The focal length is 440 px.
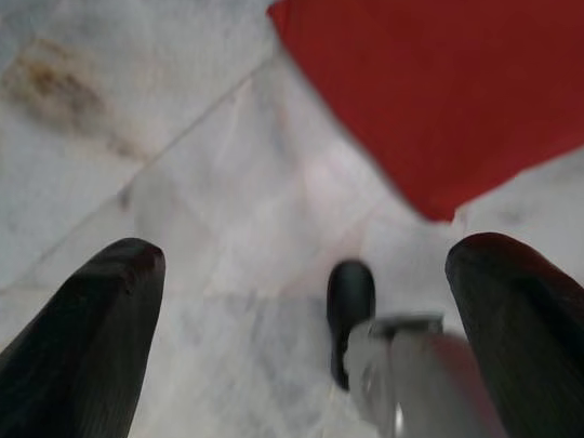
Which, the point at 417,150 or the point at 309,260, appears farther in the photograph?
the point at 309,260

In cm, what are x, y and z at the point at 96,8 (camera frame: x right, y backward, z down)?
(-29.3, -65.4, -31.7)

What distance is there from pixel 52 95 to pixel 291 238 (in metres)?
0.423

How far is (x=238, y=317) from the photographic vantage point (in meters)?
0.654

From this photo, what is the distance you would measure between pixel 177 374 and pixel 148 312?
621 millimetres

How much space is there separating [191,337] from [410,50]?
48.7cm

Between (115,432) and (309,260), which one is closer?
(115,432)

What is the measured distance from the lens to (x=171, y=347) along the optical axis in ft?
2.144

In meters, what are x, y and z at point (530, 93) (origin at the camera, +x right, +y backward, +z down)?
(0.228, -0.431, -0.120)

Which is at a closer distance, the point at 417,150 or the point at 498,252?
the point at 498,252

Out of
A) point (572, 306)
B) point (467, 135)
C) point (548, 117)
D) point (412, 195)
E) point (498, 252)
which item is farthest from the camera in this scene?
point (412, 195)

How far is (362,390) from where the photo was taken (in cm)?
38.8

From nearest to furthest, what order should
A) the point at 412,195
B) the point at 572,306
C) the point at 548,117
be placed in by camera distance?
the point at 572,306
the point at 548,117
the point at 412,195

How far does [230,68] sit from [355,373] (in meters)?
0.461

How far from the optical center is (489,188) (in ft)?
1.793

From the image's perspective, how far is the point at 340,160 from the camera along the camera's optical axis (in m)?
0.650

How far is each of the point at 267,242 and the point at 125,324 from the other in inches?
22.81

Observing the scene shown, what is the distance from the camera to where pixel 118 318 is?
6.9 centimetres

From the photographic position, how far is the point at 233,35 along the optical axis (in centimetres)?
65.3

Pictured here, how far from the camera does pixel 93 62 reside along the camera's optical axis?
65.7 cm

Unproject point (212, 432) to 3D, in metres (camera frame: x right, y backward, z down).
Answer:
(-0.121, -0.656, 0.324)

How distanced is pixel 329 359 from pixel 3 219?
0.541 m

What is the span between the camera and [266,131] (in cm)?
65.3
